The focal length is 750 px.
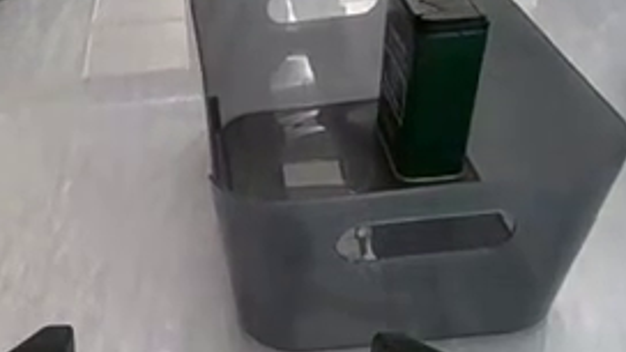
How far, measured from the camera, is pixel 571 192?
0.26 m

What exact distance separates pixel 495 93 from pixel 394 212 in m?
0.14

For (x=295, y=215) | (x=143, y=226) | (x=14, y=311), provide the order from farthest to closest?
(x=143, y=226) → (x=14, y=311) → (x=295, y=215)

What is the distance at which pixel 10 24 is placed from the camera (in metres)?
0.55

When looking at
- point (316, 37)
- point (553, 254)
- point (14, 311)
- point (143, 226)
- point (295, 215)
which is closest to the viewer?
point (295, 215)

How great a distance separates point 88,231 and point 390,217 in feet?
0.57

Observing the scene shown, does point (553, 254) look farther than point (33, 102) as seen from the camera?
No

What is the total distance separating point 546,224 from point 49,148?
0.27 meters

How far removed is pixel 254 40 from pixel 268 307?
180 mm

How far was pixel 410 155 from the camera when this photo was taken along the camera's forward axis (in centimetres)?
36.9

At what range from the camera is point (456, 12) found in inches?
13.09

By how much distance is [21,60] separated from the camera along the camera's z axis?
1.650 feet

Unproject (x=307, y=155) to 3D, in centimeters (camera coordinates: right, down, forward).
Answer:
(-0.5, -1.0, 40.1)

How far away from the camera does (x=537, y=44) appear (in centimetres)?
32.6

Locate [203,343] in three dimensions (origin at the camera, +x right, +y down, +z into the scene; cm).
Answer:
(-4.5, 6.9, 29.8)

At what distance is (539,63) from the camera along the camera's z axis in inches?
12.78

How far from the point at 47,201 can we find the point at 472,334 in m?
0.22

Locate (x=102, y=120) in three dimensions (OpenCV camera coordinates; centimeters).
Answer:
(-12.7, -3.4, 43.7)

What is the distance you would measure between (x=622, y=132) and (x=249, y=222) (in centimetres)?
12.6

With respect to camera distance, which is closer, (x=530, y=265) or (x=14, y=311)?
(x=530, y=265)

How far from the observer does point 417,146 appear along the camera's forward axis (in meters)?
0.37

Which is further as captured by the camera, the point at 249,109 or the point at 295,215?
the point at 249,109

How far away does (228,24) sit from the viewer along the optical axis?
15.68 inches
